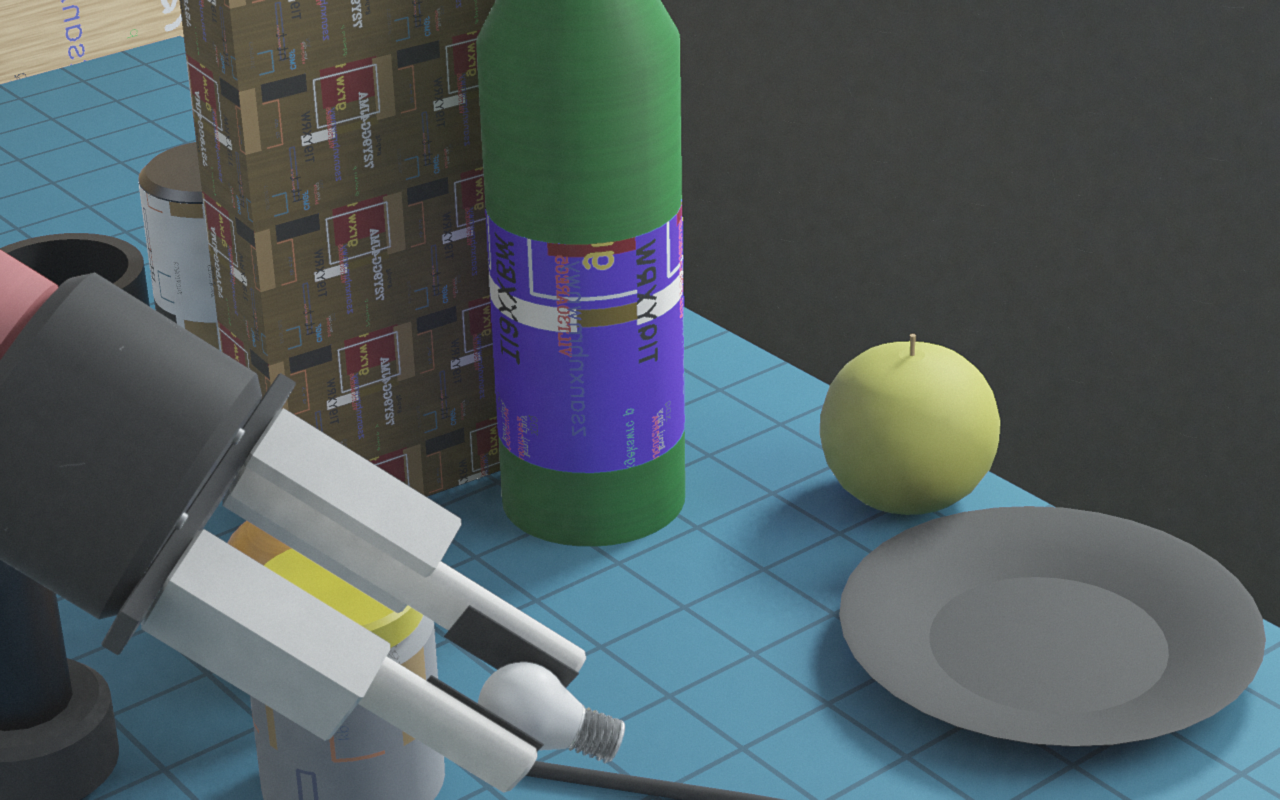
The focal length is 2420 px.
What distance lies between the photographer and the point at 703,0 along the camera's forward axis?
166.4 centimetres

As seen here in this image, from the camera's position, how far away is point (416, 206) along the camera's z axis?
1.089 metres

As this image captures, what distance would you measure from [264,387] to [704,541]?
214mm

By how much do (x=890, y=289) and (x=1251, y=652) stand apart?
0.630 meters

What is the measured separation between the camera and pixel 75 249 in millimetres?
1313

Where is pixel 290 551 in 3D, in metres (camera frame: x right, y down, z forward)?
(-0.136, 0.059, 0.939)

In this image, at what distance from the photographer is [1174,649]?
1.031 m

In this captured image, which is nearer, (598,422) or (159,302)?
(598,422)

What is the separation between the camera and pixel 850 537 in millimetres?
1123

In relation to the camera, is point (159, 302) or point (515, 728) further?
point (159, 302)

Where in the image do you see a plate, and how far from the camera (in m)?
(1052,625), 1.050 m

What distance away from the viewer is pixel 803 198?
1.648m

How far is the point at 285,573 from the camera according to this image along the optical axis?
92.6cm

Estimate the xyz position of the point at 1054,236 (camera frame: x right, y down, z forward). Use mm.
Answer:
(252, -99, 1467)

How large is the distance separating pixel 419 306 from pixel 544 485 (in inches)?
3.96

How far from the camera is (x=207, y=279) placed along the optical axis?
48.43 inches

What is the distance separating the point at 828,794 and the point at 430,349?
300 mm
